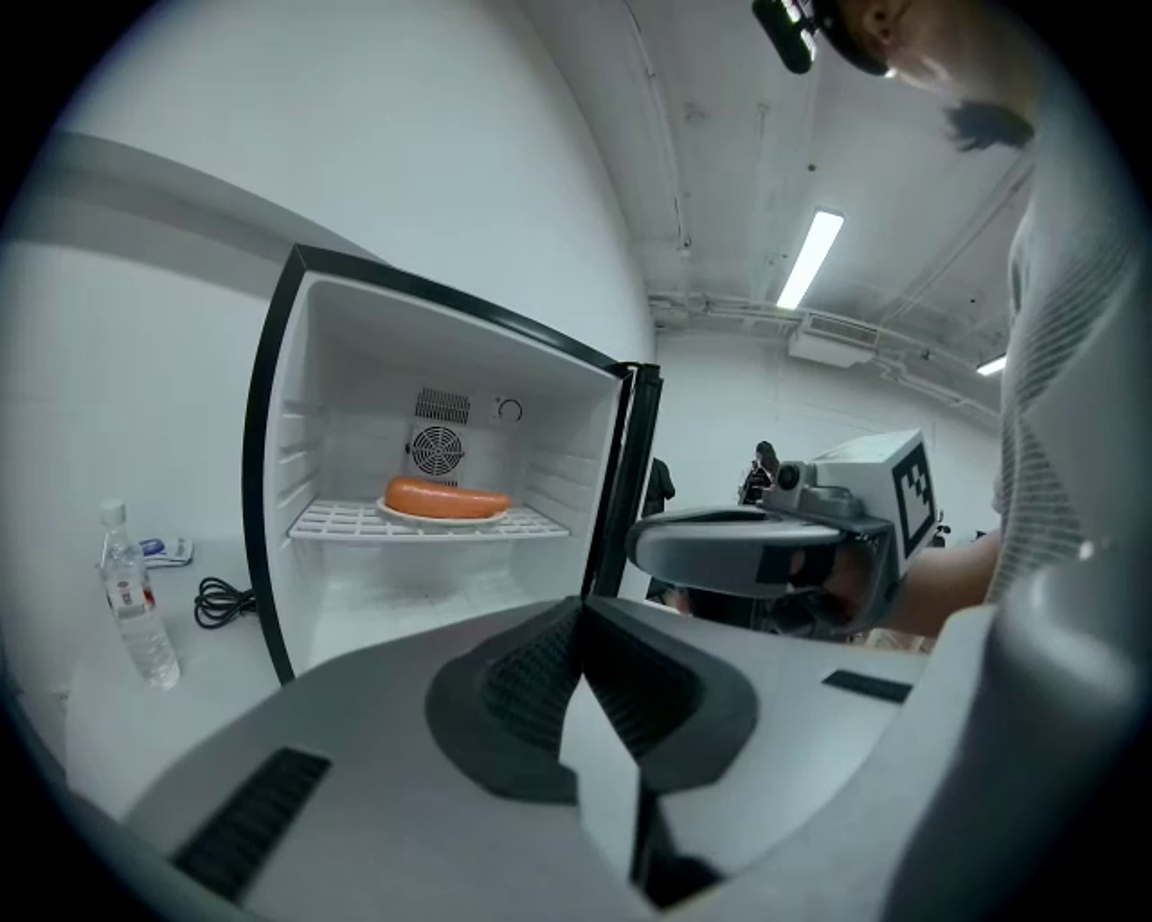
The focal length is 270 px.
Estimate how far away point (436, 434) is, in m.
0.42
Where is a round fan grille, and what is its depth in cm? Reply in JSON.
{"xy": [438, 449], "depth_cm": 42.2}
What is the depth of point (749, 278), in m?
2.27
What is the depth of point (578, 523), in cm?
40.7
